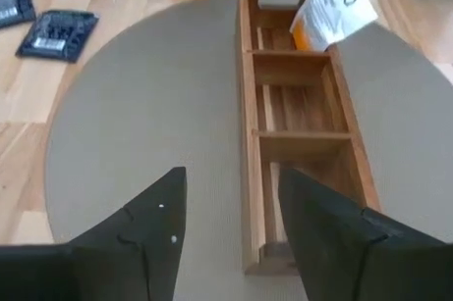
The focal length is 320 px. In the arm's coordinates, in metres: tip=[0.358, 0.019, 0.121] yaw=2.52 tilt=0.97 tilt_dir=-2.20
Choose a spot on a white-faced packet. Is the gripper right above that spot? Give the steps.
White-faced packet: at (337, 7)
Spot straight below the gripper: (220, 265)
Error right in the image: about 0.098 m
Error up in the image: about 0.183 m
Image right, in the arm's axes = (cos(yaw), sin(yaw)) = (cos(2.52), sin(2.52)) = (-0.813, 0.582)
Image up, in the arm's axes = (-sin(yaw), cos(yaw)) = (-0.582, -0.813)
Move = error right * image right + error up * image up = 0.098 * (-0.813, 0.582) + 0.183 * (-0.582, -0.813) = (-0.186, -0.092) m
Target = tip + move = (0.358, 0.019) + (-0.186, -0.092) = (0.172, -0.073) m
Distance to move = sqrt((-0.186)^2 + (-0.092)^2) = 0.208 m
Lined up (within 0.02 m)? 0.208 >= 0.02, so no
